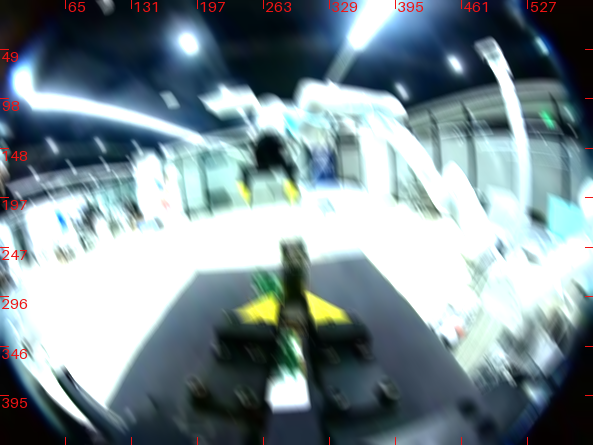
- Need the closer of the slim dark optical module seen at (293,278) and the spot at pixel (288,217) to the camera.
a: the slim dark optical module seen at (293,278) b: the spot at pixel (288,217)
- a
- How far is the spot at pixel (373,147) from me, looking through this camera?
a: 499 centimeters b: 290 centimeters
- a
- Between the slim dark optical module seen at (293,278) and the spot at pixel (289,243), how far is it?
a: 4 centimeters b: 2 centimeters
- b
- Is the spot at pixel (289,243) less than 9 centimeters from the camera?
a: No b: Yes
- a
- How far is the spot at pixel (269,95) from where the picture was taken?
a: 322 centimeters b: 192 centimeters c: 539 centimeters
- a
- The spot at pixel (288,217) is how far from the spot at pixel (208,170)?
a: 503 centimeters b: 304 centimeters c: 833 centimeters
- b
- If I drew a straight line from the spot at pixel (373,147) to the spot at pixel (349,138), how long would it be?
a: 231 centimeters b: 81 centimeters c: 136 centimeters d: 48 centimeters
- b
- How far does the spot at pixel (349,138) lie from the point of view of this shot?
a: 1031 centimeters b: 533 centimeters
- b
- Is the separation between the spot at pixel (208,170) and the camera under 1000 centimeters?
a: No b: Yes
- b
